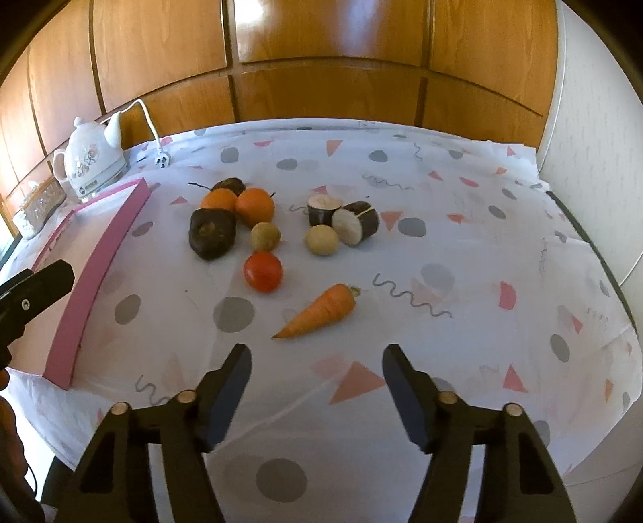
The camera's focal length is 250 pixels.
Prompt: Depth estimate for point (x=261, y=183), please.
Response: About 297 mm.

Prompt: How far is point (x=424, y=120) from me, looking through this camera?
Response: About 417 mm.

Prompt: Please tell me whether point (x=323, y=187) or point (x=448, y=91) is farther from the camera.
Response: Point (x=448, y=91).

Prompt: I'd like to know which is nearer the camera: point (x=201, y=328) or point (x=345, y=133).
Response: Point (x=201, y=328).

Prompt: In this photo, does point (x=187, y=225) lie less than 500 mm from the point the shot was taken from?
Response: Yes.

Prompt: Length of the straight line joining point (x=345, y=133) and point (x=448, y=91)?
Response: About 265 mm.

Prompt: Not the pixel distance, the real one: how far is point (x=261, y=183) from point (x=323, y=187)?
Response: About 80 mm.

